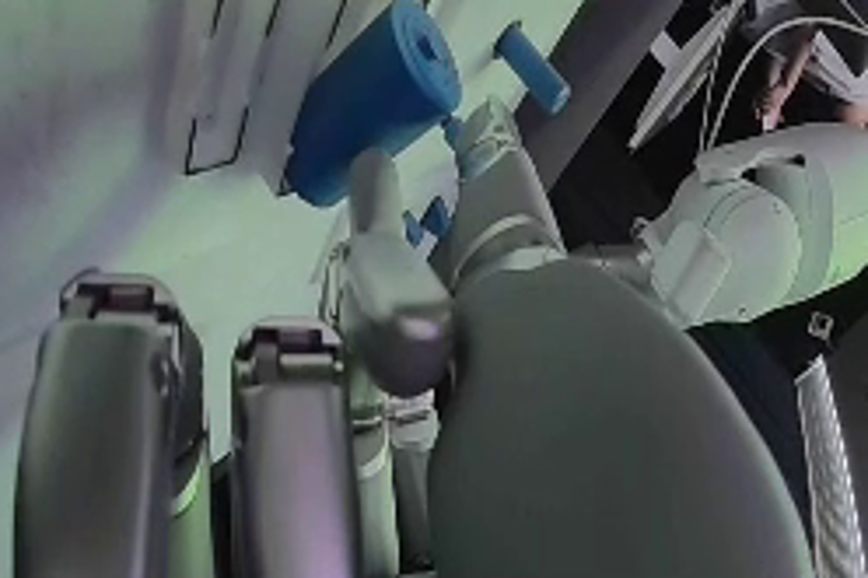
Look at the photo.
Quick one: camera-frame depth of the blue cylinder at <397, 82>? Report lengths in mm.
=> 117 mm
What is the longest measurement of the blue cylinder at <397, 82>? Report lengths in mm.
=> 57 mm
